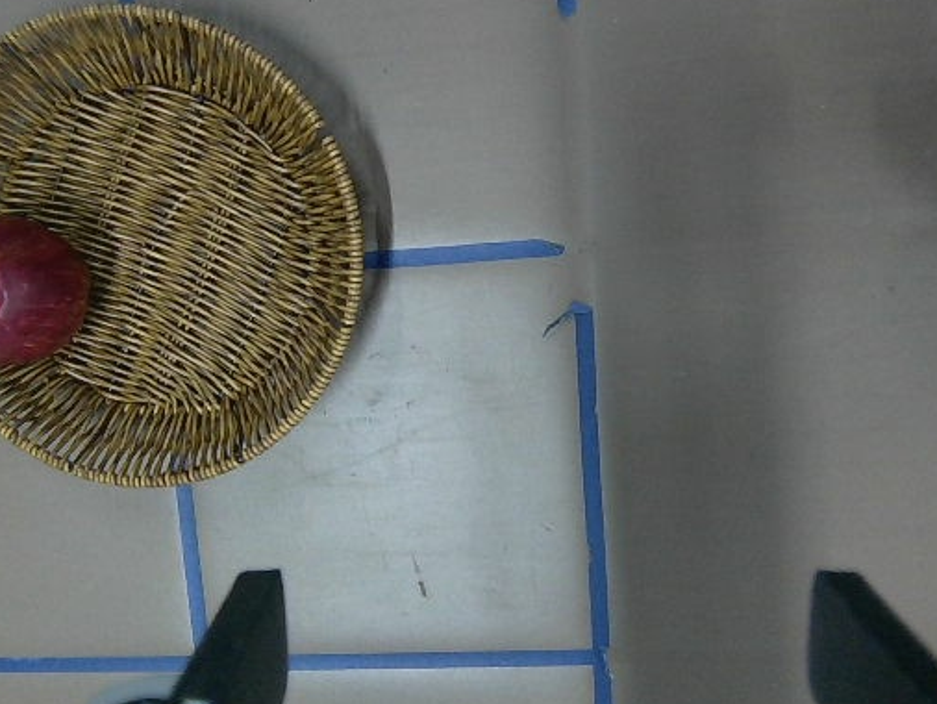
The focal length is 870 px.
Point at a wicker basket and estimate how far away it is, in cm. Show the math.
Position in the image: (126, 126)
Edge pixels: (133, 6), (133, 484)
Apparent size = 484 - 6 = 478 px
Real size ≈ 24.7 cm
Distance = focal length · real size / apparent size = 870 · 24.7 / 478 = 45.0 cm
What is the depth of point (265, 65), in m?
0.42
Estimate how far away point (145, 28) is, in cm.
43.3
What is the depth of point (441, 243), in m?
0.47
